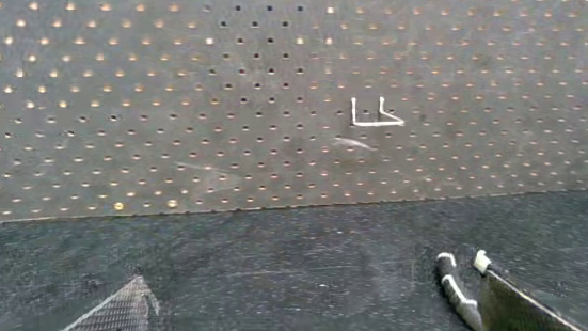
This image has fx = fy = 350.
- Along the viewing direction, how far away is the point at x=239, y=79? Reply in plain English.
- The z-distance from the camera to the point at x=239, y=79 is 31.0 centimetres.
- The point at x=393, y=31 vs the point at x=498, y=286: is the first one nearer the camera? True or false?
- False
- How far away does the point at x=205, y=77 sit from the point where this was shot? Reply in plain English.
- From the lens, the point at x=205, y=77 is about 30.7 centimetres away.
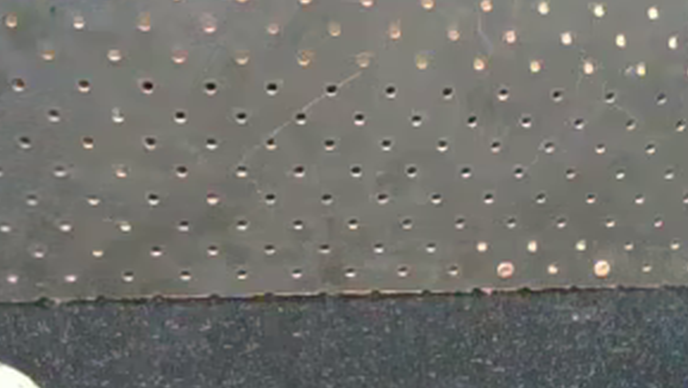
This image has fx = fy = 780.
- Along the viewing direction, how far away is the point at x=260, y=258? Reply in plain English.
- The z-distance from the camera to the point at x=260, y=258 is 36.5 centimetres.
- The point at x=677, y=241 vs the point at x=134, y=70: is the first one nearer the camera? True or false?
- False
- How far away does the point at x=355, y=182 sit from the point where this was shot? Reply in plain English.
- From the lens, the point at x=355, y=182 is about 35.4 centimetres away.
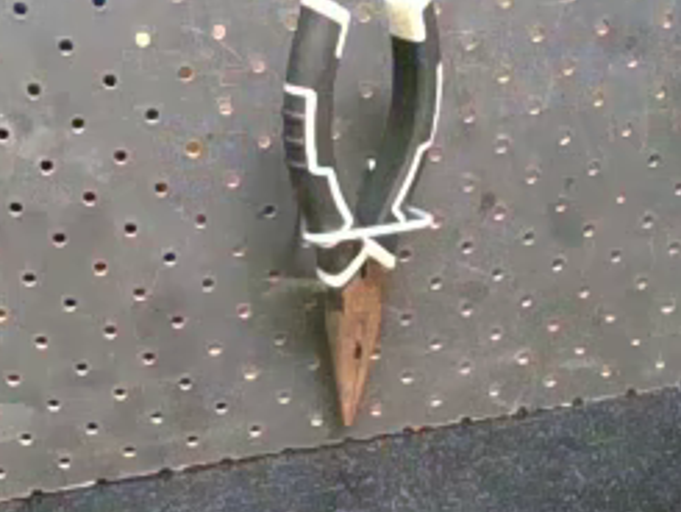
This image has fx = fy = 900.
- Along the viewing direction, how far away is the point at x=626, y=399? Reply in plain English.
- The z-distance from the camera to the point at x=626, y=399 is 40.8 centimetres.
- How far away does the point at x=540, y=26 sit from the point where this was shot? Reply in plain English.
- From the lens, the point at x=540, y=26 is about 34.5 centimetres away.
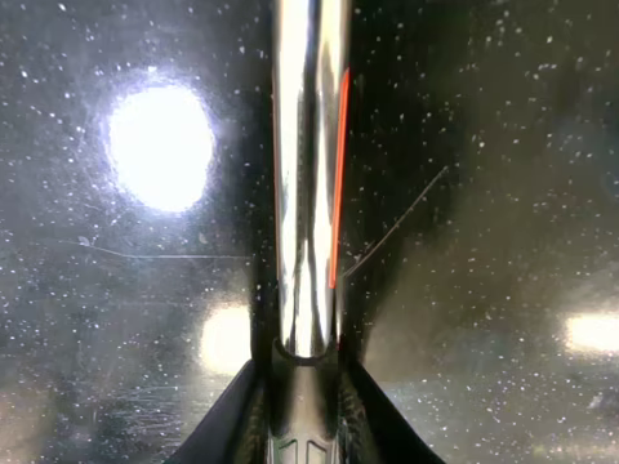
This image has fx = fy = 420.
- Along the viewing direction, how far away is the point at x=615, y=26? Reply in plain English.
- The z-distance from the camera to the point at x=615, y=26 is 6.0 centimetres.
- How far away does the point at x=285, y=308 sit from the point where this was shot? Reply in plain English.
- From the lens, the point at x=285, y=308 is about 8.1 centimetres away.
